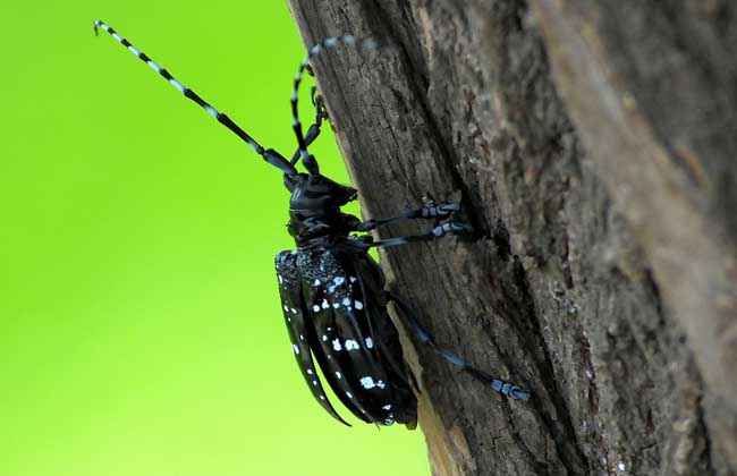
- Of the two, the longhorn beetle and the spot at (695, 32), which one is farther back?
- The longhorn beetle.
- Of the two, the spot at (353, 62) and the spot at (617, 37), which one is farther back?
- The spot at (353, 62).
- Tell me how far into the scene the spot at (545, 334) sits, measured from the camera. Round it.
- Around 12 cm.
- How far is the longhorn beetle located at (342, 275) away from the spot at (695, 32)? Round it.
- Around 6 cm.
